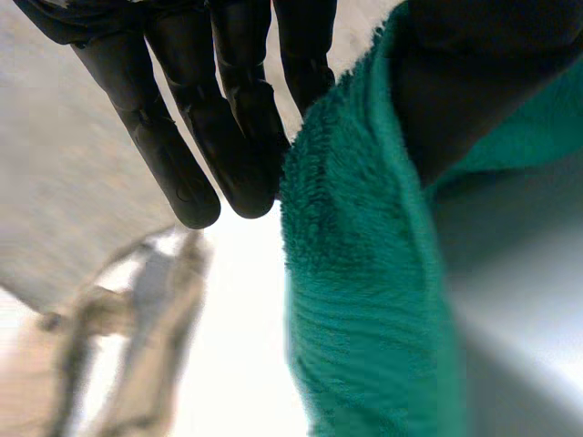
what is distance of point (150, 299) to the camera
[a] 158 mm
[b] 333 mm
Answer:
[b]
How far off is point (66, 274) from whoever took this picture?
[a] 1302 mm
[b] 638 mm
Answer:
[b]
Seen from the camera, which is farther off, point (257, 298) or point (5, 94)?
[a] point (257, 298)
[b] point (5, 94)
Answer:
[b]
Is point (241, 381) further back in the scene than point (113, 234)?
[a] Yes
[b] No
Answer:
[b]
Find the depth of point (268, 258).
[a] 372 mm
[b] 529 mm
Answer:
[a]
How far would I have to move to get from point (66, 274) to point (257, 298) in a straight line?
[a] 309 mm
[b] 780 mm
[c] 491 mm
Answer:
[c]
